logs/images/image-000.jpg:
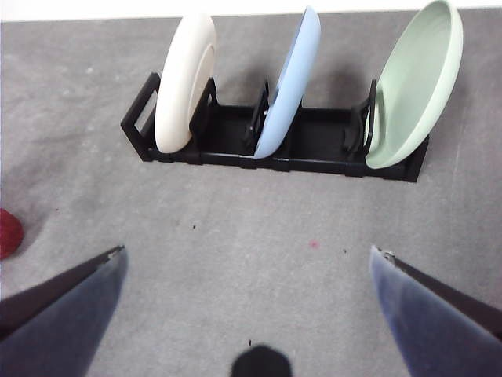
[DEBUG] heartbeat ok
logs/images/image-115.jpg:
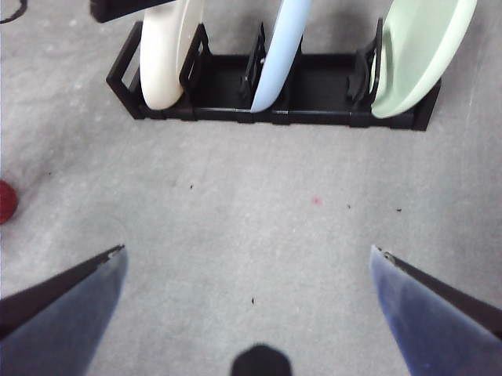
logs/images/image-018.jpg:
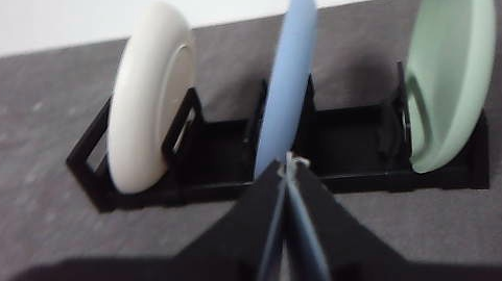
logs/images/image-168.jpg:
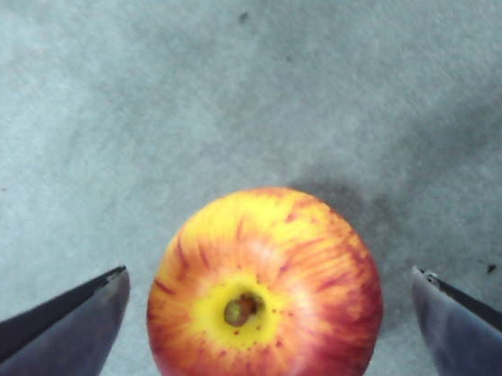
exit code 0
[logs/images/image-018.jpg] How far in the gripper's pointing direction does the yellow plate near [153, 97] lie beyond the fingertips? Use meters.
0.265 m.
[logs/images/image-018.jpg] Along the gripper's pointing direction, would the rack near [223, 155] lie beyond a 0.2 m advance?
Yes.
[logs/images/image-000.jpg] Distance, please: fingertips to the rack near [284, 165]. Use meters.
0.363 m.
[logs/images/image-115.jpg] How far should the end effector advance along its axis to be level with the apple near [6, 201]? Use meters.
0.300 m.
